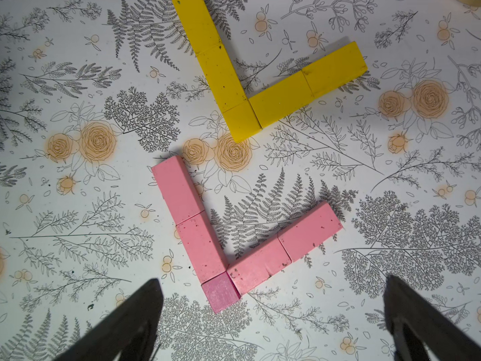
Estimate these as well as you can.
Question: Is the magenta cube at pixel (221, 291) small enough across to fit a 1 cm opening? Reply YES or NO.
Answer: NO.

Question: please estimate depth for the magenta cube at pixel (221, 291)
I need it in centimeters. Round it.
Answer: 23 cm.

